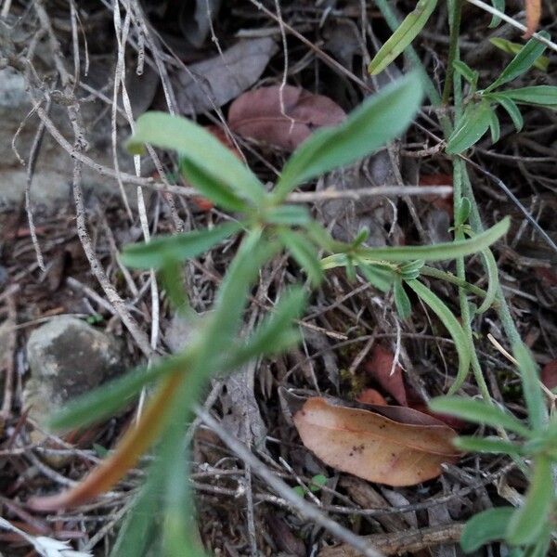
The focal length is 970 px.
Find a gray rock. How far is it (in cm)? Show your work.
Location: (67, 364)
Opposite edges: (23, 402), (103, 332)
Apparent size = √((103 − 23)² + (402 − 332)²) = 106 px
Physical size ≈ 3.8 cm
Depth = focal length × physical size / apparent size = 970 × 3.8 / 106 = 34.8 cm
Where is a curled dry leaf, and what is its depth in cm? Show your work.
Location: (377, 442)
Opposite edges: (295, 423), (457, 459)
Apparent size = √((457 − 295)² + (459 − 423)²) = 166 px
Physical size ≈ 5.3 cm
Depth = focal length × physical size / apparent size = 970 × 5.3 / 166 = 31.0 cm
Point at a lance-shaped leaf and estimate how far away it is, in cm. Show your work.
Location: (429, 250)
Opposite edges: (323, 265), (505, 233)
Apparent size = √((505 − 323)² + (265 − 233)²) = 185 px
Physical size ≈ 4.5 cm
Depth = focal length × physical size / apparent size = 970 × 4.5 / 185 = 23.6 cm
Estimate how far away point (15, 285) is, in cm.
36.9
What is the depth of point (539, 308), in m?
0.340
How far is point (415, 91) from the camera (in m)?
0.203
